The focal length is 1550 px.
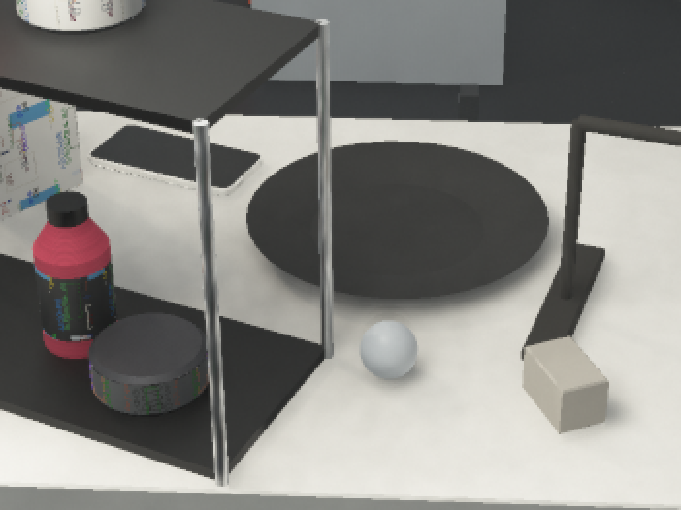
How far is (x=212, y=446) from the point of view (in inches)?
42.37

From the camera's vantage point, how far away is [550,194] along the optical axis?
1374 mm

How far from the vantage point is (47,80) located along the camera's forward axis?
957 mm

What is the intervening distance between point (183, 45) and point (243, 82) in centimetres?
6.8

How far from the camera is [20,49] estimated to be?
0.99 meters

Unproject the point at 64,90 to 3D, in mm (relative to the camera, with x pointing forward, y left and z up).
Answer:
(946, 168, 101)

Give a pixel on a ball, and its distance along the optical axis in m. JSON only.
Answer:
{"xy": [389, 350], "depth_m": 1.125}

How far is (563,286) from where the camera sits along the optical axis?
1.21m

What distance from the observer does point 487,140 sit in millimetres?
1460

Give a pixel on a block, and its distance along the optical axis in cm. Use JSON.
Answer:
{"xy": [565, 384], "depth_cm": 108.1}

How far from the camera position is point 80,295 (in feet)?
3.72

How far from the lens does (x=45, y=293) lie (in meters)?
1.14

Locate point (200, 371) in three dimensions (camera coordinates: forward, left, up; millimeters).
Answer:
(1109, 99, -82)
